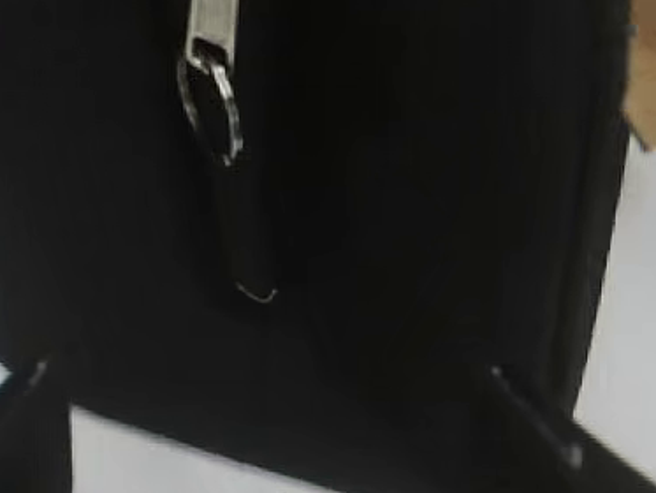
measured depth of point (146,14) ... 12.1 cm.
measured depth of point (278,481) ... 20.9 cm.
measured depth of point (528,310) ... 14.8 cm.
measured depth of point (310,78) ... 12.2 cm.
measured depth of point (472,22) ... 10.7 cm.
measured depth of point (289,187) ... 13.9 cm.
